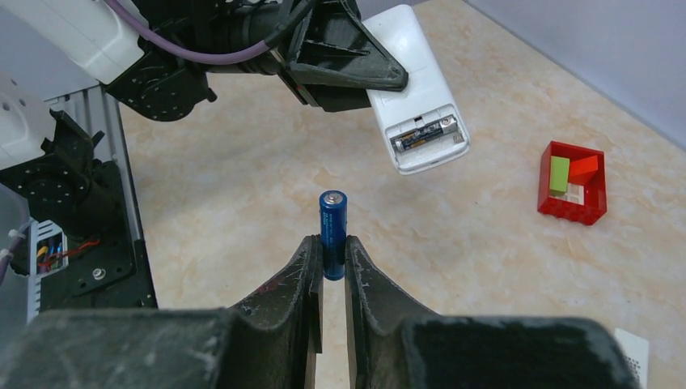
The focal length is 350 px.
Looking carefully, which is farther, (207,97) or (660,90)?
(660,90)

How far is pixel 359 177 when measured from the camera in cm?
48.1

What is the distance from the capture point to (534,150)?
49.4 centimetres

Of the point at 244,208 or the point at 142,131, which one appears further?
the point at 142,131

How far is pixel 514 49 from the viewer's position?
631 mm

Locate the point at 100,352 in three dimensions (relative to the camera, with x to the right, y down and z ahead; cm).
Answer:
(-2.2, 1.4, 3.1)

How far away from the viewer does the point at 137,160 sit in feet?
1.705

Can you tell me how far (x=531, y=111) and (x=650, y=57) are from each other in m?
0.168

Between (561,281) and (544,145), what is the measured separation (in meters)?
0.207

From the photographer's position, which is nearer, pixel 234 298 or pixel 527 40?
pixel 234 298

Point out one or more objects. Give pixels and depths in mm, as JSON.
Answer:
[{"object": "red tray", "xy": [571, 215], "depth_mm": 419}, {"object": "remote control", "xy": [414, 89], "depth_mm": 242}]

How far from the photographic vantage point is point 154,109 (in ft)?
1.037

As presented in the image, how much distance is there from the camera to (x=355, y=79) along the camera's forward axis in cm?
24.7

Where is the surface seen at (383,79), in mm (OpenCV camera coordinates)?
(28, -81, 242)

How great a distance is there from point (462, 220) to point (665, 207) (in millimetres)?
255

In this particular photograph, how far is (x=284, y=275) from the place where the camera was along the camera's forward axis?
101 mm

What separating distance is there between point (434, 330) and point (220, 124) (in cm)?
57.4

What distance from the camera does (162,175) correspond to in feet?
1.643
